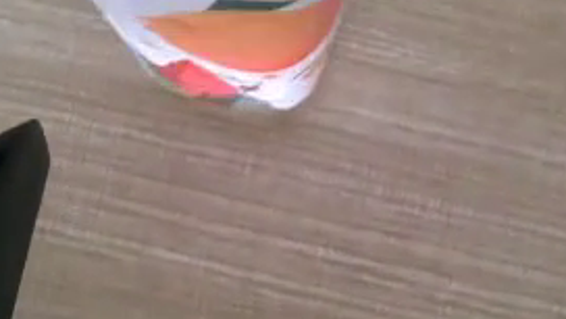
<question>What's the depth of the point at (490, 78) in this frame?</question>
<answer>0.228 metres</answer>
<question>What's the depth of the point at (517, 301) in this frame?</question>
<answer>0.218 metres</answer>
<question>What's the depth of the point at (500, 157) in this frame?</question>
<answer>0.224 metres</answer>
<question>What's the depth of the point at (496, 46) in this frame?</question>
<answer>0.229 metres</answer>
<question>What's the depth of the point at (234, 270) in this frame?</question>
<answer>0.215 metres</answer>
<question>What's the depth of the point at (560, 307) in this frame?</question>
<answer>0.218 metres</answer>
